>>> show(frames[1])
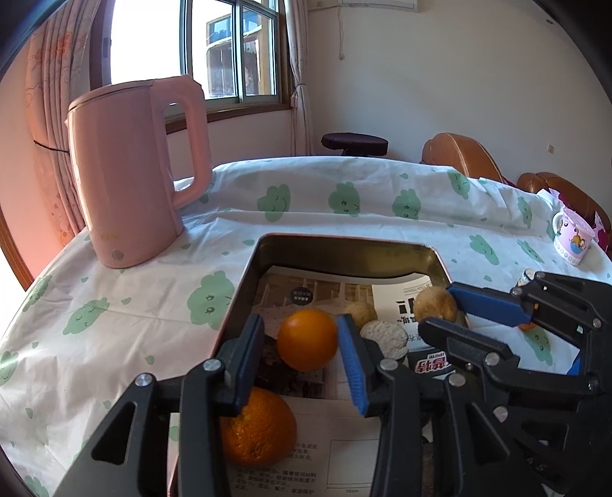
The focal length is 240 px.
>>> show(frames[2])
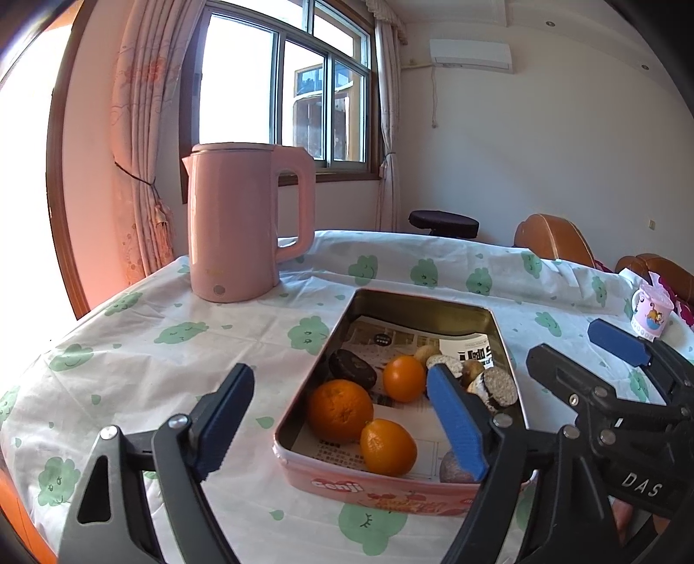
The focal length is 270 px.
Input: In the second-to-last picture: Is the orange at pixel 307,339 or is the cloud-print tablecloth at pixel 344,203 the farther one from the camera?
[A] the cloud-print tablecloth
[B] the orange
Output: A
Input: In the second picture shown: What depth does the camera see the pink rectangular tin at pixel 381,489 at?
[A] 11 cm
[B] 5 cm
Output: A
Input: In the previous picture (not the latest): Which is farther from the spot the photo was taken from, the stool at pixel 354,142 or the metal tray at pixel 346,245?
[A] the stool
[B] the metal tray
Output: A
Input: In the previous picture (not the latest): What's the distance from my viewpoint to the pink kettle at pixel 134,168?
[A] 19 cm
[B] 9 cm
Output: A
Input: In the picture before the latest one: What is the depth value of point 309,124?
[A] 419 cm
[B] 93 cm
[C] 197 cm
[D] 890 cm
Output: C
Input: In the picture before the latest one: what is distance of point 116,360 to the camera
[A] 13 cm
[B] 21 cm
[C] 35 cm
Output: A
